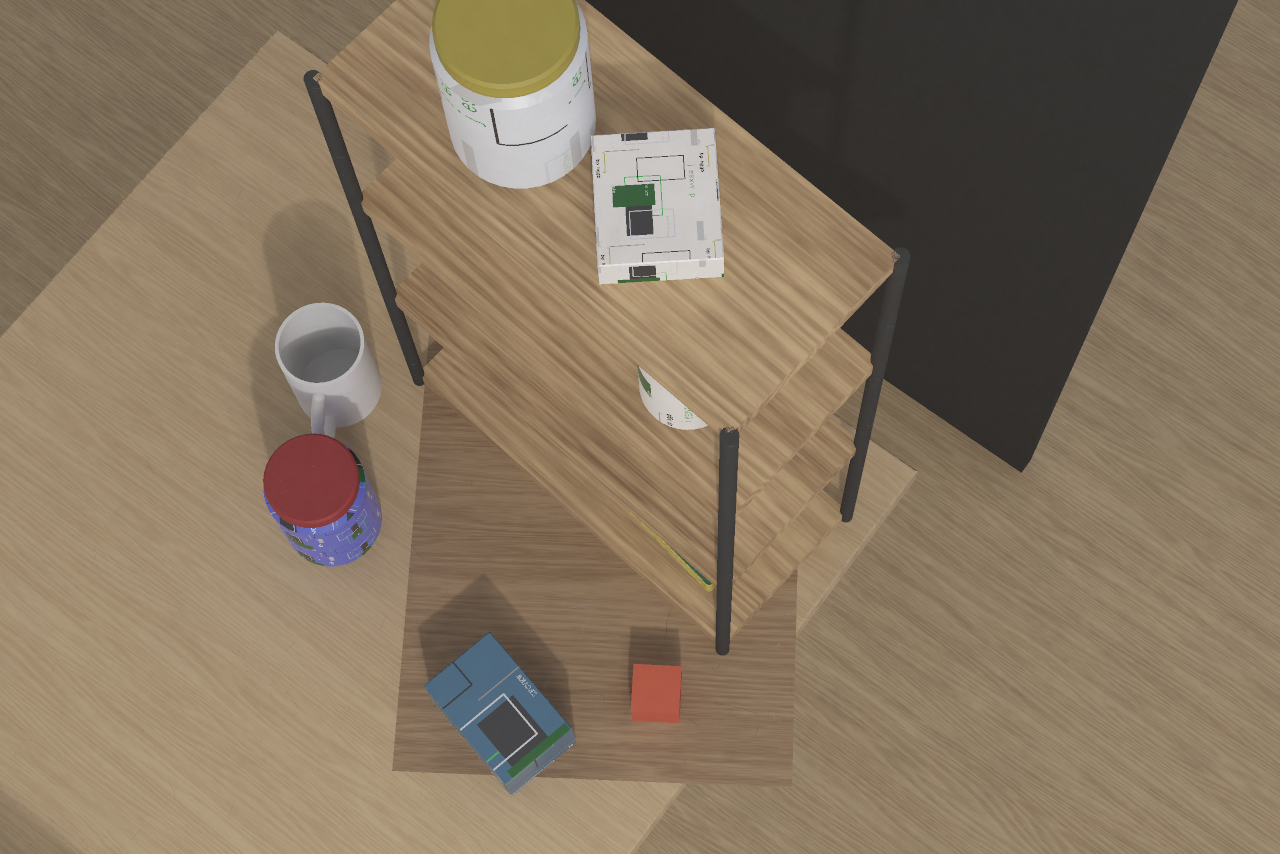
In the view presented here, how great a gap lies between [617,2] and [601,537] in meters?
0.772

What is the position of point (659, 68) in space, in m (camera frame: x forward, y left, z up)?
(1.350, -0.012, 0.221)

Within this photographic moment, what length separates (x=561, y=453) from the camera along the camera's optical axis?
1823mm

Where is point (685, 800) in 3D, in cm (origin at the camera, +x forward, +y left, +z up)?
(259.1, -5.4, -44.1)

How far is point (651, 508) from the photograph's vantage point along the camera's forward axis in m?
1.623

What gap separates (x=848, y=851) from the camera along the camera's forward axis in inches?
101.02

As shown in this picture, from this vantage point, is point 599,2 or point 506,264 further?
point 599,2

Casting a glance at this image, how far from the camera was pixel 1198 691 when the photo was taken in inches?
102.98

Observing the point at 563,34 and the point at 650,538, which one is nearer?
the point at 563,34

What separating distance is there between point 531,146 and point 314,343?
0.621 meters

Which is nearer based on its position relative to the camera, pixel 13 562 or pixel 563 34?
pixel 563 34

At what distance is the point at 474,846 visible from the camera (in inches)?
68.30

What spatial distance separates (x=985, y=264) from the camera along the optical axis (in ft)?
7.490

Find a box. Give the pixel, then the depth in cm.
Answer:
(657, 206), 128.9 cm

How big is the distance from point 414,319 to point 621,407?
0.284 metres

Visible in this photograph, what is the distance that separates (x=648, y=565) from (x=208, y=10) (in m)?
1.468

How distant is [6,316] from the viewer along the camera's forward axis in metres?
2.817

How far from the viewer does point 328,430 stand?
1.821m
